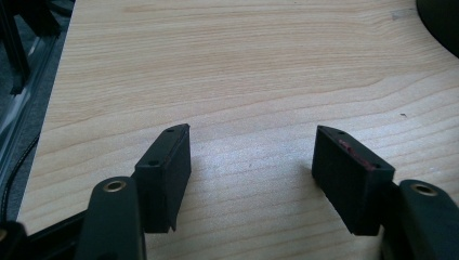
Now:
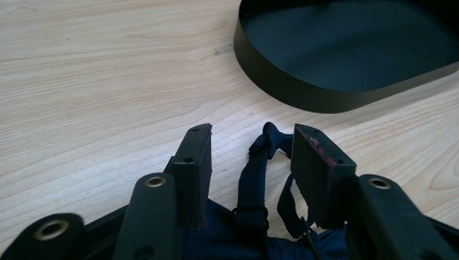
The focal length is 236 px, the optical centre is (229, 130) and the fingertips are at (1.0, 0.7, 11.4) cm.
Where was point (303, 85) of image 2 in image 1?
out of view
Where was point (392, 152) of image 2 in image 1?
out of view
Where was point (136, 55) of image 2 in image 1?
[294, 13]
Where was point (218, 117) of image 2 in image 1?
[412, 96]
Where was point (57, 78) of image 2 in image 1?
[209, 30]
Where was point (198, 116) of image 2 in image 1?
[383, 91]
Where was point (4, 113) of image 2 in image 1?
[159, 59]
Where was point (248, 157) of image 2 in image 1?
out of view
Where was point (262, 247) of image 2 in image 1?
out of view
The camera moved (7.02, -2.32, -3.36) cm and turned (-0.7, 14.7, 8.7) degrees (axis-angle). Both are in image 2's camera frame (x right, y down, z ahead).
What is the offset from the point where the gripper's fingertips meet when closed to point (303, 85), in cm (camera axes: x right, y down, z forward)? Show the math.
In image 1: out of view, so can't triangulate
Depth ≈ 17.6 cm
Right of the camera = (x − centre x) × depth / focal length = (303 − 229) × 17.6 / 236 = 5.5 cm
Down from the camera = (y − centre y) × depth / focal length = (85 − 130) × 17.6 / 236 = -3.4 cm
From the fingertips = (right, down, depth) − fingertips = (5.5, -3.4, 17.6) − (1.0, 0.7, 11.4) = (4.5, -4.1, 6.2) cm
Would the fingertips close on that exact spot? no
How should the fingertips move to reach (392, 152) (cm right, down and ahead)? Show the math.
In image 1: out of view, so can't triangulate
Depth ≈ 19.1 cm
Right of the camera = (x − centre x) × depth / focal length = (392 − 229) × 19.1 / 236 = 13.2 cm
Down from the camera = (y − centre y) × depth / focal length = (152 − 130) × 19.1 / 236 = 1.8 cm
From the fingertips = (right, down, depth) − fingertips = (13.2, 1.8, 19.1) − (1.0, 0.7, 11.4) = (12.2, 1.1, 7.7) cm
Would the fingertips close on that exact spot? no
